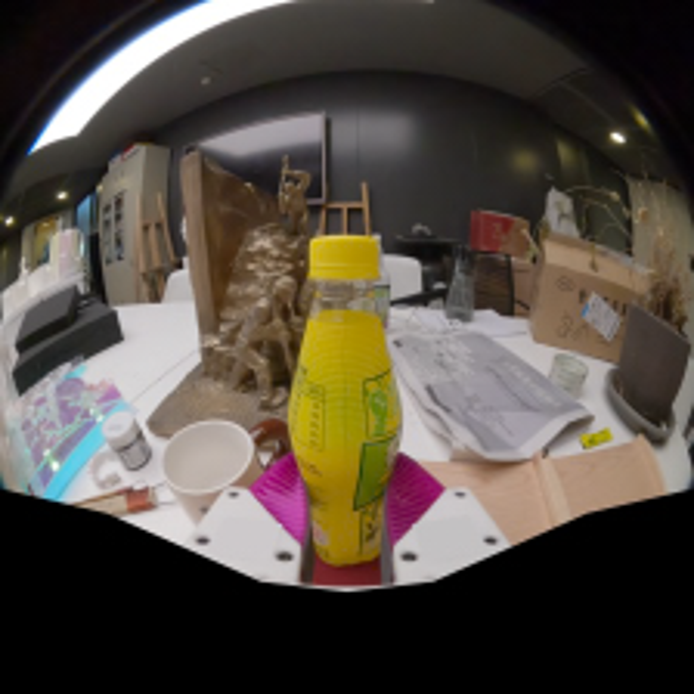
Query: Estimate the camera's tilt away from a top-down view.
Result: 65 deg.
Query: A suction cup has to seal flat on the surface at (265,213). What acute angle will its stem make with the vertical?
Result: 82 deg.
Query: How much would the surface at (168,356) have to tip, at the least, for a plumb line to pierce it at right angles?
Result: 0 deg.
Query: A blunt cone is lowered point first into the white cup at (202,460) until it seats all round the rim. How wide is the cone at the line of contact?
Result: 7.7 centimeters.
